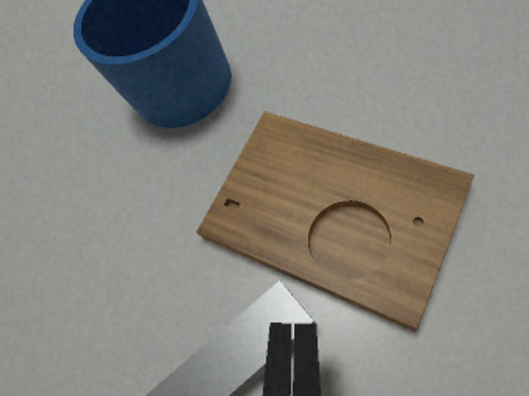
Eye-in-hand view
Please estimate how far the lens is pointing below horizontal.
Around 61 deg

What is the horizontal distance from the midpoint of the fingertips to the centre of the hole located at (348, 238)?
Around 2 in

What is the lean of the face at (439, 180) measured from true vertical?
Around 90 deg

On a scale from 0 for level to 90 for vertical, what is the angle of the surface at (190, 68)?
Around 89 deg

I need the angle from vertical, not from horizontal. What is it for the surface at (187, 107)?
Around 2 deg

